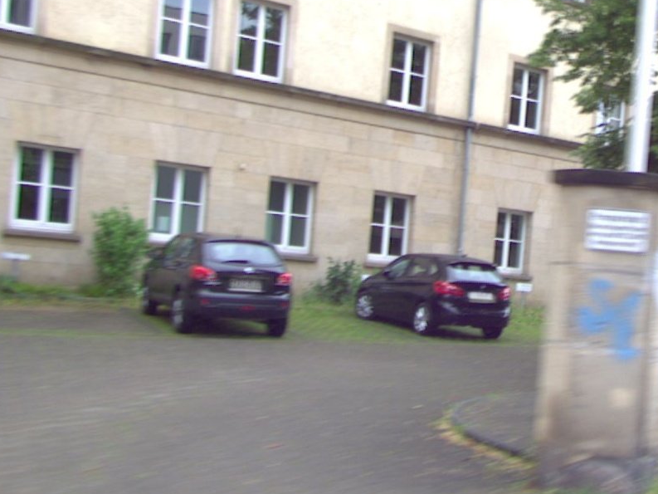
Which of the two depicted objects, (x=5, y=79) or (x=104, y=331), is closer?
(x=104, y=331)

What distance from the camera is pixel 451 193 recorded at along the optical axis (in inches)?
838

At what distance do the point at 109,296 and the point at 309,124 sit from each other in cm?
599

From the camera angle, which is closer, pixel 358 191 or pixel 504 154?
pixel 358 191

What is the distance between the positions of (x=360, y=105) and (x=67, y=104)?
646cm

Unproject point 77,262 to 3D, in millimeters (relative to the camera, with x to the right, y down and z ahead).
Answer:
(-5108, 339, 18158)

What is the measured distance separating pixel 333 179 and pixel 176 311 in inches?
292

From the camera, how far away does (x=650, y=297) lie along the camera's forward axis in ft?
15.2

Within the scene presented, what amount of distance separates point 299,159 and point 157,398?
41.4 feet

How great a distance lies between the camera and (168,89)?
61.5 ft

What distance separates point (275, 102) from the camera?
19.6 m

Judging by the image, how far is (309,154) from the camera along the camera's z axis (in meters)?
19.9

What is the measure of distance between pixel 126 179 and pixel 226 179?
210 centimetres

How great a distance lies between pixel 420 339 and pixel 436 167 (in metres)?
7.40

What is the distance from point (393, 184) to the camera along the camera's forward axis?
2071cm

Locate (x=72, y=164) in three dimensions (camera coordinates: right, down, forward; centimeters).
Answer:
(-521, -162, 1828)

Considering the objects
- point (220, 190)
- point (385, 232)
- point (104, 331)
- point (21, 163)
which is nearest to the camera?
point (104, 331)

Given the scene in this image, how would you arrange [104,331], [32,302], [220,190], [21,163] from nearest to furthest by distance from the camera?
[104,331], [32,302], [220,190], [21,163]

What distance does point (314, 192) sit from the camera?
20268 millimetres

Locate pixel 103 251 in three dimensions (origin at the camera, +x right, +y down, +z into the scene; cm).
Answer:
(-454, 12, 1787)

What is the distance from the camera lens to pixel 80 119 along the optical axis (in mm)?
18139

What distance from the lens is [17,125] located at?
1771cm

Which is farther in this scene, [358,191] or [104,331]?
[358,191]
